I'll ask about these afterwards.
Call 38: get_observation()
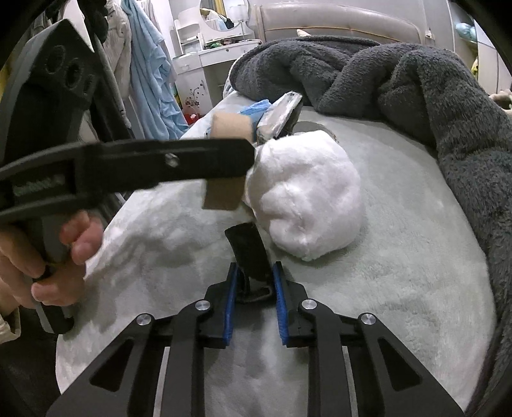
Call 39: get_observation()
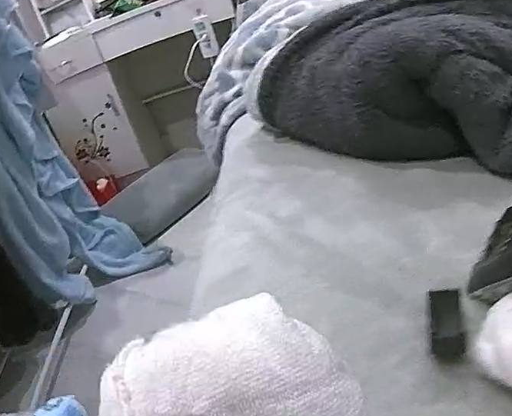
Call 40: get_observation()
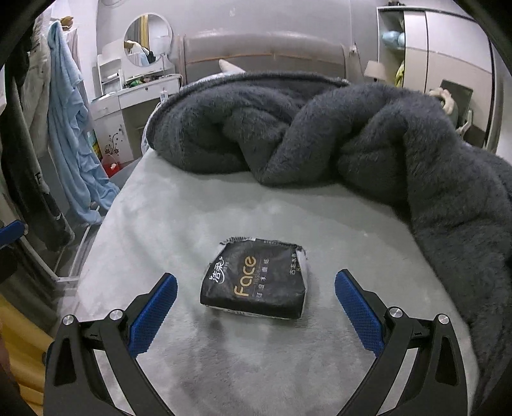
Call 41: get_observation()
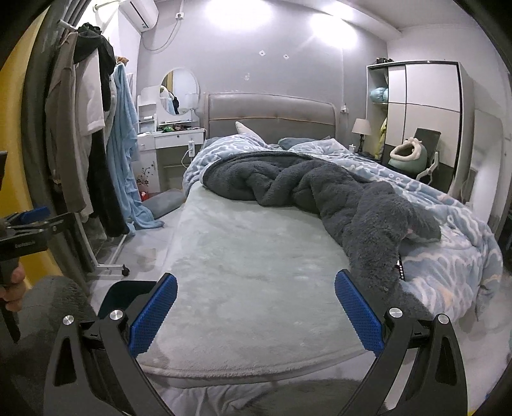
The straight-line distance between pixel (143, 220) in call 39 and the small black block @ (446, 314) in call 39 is 1.259 meters.
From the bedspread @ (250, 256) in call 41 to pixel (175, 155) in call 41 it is 1.813 meters.
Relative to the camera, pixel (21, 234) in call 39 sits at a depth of 1.050 meters.
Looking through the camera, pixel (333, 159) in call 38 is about 0.097 meters away.
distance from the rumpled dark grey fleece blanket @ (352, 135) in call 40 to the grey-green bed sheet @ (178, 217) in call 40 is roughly 0.239 meters
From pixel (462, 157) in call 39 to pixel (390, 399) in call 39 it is 0.296 meters.
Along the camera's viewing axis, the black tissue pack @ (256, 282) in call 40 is 0.128 meters out.
